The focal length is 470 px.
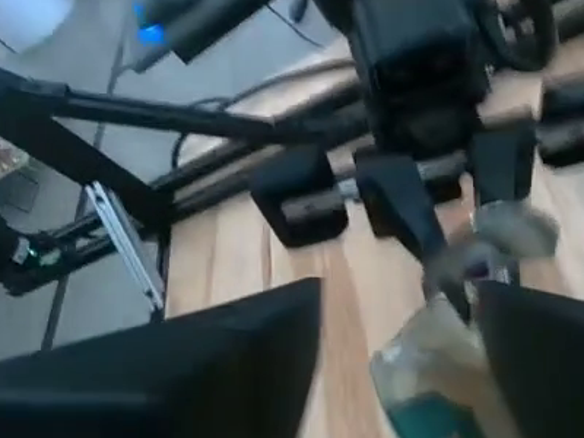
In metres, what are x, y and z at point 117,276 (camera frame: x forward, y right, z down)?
(2.101, -0.721, 0.243)

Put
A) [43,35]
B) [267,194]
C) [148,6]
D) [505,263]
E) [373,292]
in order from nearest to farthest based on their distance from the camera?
1. [505,263]
2. [267,194]
3. [373,292]
4. [148,6]
5. [43,35]

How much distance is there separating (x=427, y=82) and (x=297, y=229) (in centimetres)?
9.9

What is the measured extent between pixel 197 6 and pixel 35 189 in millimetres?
2570

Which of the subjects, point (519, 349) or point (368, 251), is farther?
point (368, 251)

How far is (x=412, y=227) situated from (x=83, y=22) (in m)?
4.16

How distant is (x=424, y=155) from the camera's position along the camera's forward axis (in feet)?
0.71

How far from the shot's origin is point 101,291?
211.4 centimetres

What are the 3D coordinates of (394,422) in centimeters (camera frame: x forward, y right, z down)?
(20.7, 4.7, 9.2)

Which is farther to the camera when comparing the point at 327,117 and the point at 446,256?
the point at 327,117

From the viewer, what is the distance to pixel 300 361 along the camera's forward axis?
0.09 meters

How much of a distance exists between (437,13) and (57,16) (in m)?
4.30

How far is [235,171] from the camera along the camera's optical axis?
56.9 centimetres

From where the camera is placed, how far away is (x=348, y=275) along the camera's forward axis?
0.43 meters

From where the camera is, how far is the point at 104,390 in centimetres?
4.3

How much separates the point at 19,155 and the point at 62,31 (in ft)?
4.60

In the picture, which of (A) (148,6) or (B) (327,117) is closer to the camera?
(B) (327,117)

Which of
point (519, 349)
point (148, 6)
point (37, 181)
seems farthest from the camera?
point (37, 181)

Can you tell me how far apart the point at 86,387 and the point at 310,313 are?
2.05 inches

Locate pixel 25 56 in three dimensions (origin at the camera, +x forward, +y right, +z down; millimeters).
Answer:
(4011, -2072, -1283)

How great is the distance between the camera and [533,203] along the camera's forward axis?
1.185ft

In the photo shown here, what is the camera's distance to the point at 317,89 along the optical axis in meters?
0.56

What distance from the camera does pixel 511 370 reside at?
0.282 ft
